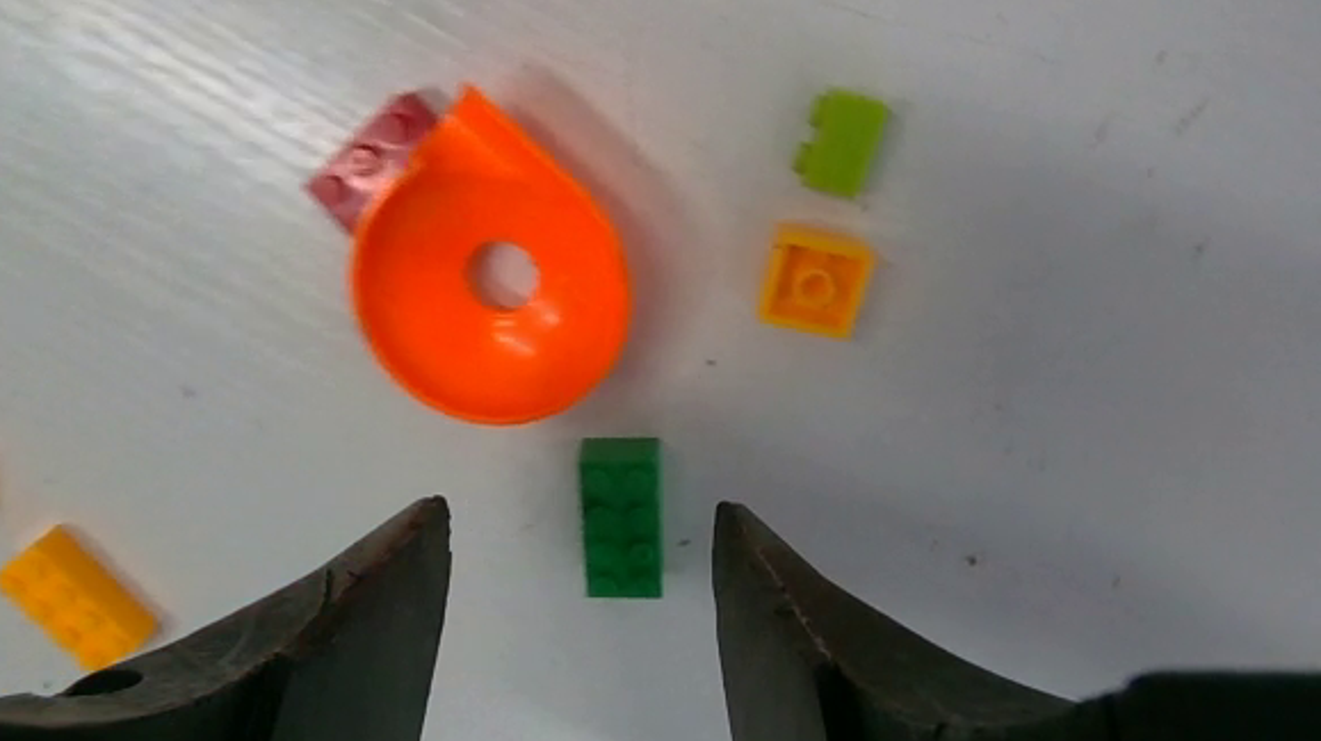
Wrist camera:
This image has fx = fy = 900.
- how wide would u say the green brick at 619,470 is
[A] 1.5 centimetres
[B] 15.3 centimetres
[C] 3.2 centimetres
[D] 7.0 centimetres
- [A] 1.5 centimetres
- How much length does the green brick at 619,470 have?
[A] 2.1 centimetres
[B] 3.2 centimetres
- [B] 3.2 centimetres
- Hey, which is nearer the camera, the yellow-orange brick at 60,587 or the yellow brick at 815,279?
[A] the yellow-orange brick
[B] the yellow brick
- [B] the yellow brick
